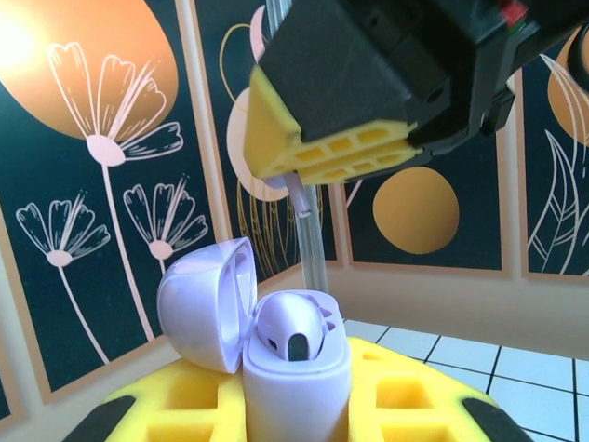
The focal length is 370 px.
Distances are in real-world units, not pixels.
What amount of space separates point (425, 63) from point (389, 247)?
717 mm

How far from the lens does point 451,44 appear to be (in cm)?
10.4

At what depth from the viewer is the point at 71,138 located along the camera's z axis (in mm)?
485

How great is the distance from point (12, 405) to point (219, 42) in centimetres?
64.4

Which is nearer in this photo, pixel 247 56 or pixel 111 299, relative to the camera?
pixel 111 299

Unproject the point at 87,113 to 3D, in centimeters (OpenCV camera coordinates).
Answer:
(-28.5, -14.9, 50.3)

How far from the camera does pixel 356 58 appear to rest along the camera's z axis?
11.3cm

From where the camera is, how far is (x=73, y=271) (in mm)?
486

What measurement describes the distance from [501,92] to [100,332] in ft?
1.820

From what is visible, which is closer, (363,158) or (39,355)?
(363,158)

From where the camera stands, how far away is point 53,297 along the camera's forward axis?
0.465m

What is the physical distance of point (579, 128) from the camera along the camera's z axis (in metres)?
0.567

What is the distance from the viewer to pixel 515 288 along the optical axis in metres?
0.665

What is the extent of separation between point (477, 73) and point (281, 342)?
0.092 meters

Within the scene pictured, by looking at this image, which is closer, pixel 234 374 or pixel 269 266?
pixel 234 374

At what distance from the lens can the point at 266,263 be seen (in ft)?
2.614

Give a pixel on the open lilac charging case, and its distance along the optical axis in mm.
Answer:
[297,389], 59 mm

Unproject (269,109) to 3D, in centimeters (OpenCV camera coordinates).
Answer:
(-0.9, -3.8, 12.6)
